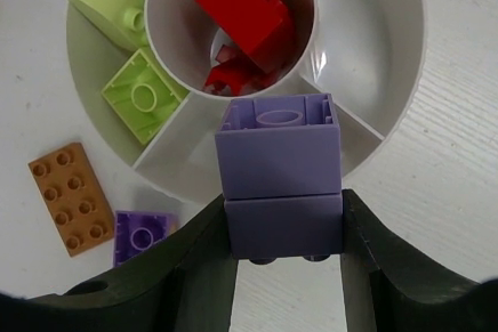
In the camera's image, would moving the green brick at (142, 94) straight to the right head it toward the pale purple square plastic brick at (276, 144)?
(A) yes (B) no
A
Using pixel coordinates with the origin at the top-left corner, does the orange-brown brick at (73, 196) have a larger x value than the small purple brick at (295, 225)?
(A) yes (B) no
B
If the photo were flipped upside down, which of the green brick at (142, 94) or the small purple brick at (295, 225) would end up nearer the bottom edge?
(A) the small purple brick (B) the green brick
B
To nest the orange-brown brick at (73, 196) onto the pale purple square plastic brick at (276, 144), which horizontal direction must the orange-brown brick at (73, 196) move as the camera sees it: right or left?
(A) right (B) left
A
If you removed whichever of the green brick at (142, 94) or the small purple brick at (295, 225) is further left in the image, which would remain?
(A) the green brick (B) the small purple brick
B
